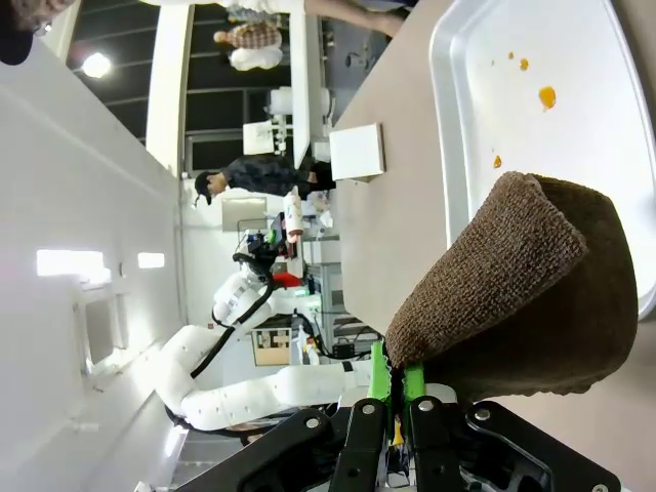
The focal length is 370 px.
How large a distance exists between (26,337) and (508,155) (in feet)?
8.176

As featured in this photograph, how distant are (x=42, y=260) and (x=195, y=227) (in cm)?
383.2

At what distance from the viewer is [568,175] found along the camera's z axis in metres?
0.268

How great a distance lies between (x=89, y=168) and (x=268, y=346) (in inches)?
87.89

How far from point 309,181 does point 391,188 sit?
6.166 ft

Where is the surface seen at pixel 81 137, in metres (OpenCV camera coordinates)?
(-2.006, -0.990, 2.562)

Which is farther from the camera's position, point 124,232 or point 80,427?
point 124,232

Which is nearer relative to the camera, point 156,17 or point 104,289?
point 104,289

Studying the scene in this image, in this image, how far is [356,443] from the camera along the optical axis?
0.279 feet

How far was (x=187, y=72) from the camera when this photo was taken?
551.9 cm

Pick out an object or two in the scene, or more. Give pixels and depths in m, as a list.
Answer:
- brown cloth (511, 298): 0.103 m

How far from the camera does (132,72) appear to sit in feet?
16.633

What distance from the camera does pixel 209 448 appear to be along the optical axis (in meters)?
4.047

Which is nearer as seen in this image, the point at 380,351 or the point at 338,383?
the point at 380,351

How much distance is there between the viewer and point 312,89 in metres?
1.846

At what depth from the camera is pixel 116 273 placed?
10.547 feet

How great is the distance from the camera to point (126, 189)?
3.605 m

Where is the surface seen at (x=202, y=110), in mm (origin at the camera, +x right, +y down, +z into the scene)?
(-2058, -2510, 5868)
